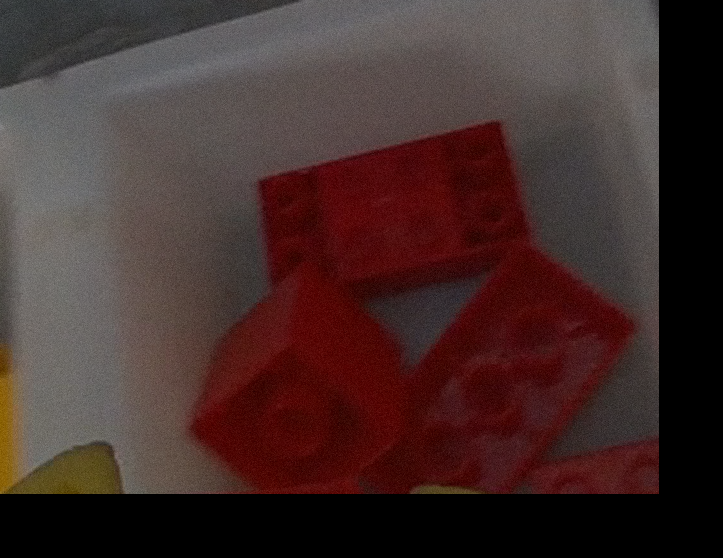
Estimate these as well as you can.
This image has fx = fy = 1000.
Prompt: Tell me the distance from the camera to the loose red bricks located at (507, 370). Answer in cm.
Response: 22.4

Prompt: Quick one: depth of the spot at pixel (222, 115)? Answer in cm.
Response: 21.2

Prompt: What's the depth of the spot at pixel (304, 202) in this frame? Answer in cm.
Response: 24.5

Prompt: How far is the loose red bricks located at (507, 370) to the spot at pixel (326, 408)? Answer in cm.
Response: 4.3

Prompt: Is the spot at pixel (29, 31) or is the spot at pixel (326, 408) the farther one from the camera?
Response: spot at pixel (29, 31)

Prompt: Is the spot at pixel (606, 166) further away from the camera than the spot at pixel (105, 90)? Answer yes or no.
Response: Yes

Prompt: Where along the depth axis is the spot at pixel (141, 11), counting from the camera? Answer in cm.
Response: 30.6

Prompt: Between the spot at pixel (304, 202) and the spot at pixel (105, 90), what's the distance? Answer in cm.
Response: 6.2

